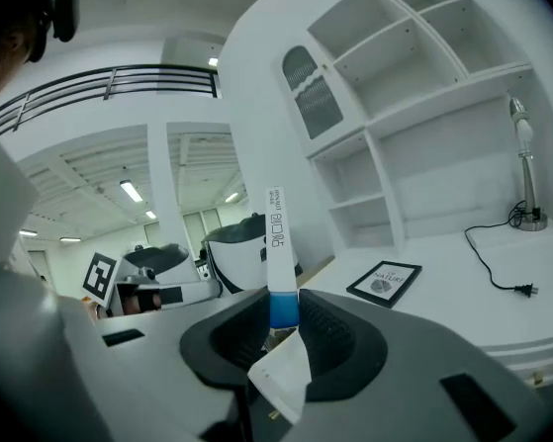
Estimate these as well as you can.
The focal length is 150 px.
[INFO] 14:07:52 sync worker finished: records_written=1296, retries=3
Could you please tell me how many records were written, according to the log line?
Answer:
The log line says 1296 records were written.
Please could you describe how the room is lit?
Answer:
Brightly lit, with ceiling lights
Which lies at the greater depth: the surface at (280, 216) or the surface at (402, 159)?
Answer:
surface at (402, 159)
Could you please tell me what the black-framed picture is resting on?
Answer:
The white desk surface
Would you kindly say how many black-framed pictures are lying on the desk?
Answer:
There is one black-framed picture on the desk.
